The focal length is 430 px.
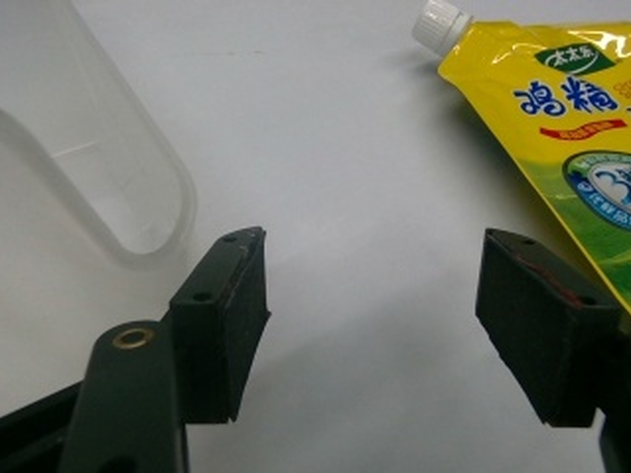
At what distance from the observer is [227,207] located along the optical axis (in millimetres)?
151

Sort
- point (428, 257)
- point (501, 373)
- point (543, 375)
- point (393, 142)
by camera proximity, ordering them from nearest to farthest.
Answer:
point (543, 375)
point (501, 373)
point (428, 257)
point (393, 142)

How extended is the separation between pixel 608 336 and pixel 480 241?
0.255ft

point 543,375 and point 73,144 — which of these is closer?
point 543,375

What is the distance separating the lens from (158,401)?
0.177ft

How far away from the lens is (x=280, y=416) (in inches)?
4.19

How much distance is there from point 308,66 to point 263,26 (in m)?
0.048

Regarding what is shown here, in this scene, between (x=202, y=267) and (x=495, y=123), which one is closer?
(x=202, y=267)

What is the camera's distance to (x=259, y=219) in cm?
14.7

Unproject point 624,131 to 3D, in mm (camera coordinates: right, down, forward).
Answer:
(118, -40, 157)

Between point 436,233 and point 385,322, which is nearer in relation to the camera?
point 385,322

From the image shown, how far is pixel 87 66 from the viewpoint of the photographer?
211mm

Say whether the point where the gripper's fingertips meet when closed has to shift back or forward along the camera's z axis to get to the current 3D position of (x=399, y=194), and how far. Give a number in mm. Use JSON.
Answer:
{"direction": "forward", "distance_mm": 41}

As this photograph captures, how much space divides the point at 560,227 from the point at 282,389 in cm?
10.6

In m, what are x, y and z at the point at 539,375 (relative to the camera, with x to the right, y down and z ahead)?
(0.039, 0.024, 0.072)

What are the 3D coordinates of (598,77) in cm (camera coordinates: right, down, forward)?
(12.6, -7.1, 18.5)

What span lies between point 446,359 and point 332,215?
6.0 centimetres

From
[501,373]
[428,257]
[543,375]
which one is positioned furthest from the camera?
[428,257]

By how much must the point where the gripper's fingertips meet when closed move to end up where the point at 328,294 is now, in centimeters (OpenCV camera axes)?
(-1.0, 1.0, 1.5)

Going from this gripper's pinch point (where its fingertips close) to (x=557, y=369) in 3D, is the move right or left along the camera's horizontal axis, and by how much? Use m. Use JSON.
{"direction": "right", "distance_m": 0.025}

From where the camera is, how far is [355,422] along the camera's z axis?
0.344ft

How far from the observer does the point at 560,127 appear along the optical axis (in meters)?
0.157

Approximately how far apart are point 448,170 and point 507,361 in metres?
0.094

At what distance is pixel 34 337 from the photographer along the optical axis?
0.409 feet

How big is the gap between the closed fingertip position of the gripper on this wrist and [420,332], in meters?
0.026

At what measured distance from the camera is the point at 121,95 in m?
0.195

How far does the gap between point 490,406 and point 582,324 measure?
0.053 meters
